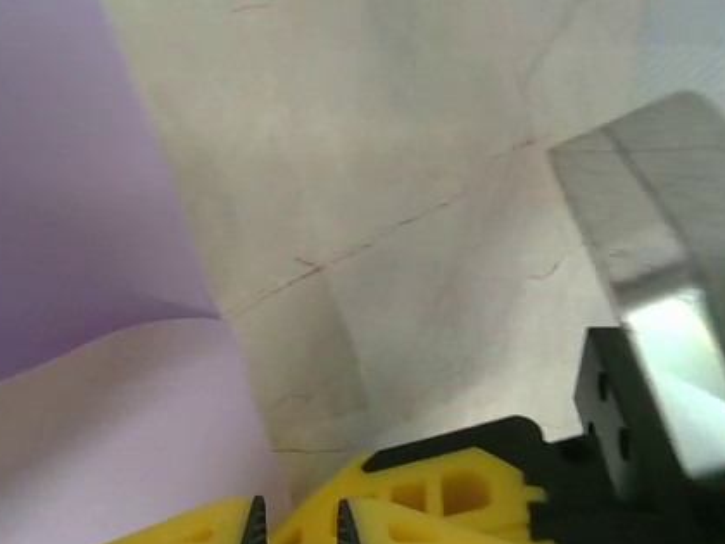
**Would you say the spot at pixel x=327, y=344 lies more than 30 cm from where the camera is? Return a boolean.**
False

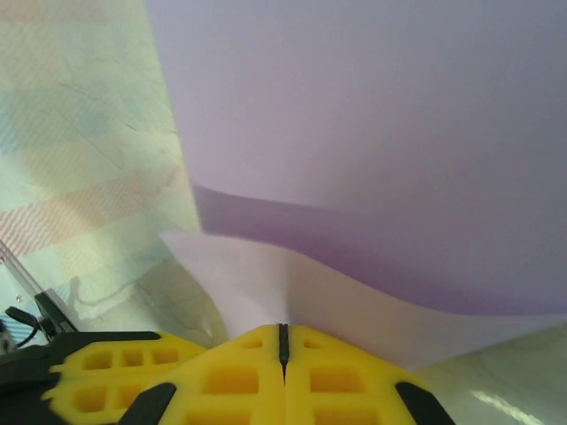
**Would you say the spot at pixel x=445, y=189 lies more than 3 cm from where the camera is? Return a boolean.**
True

